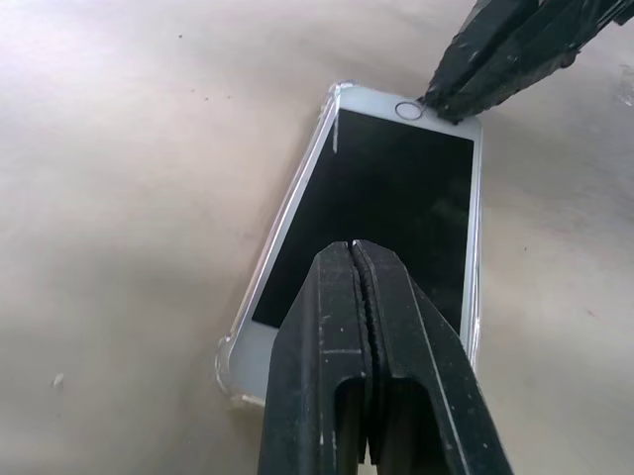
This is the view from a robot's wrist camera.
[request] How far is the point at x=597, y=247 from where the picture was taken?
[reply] 0.134m
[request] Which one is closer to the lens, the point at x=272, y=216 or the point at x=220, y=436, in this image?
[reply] The point at x=220, y=436
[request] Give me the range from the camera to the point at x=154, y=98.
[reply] 0.146m
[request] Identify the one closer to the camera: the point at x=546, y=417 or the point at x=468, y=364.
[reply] The point at x=468, y=364
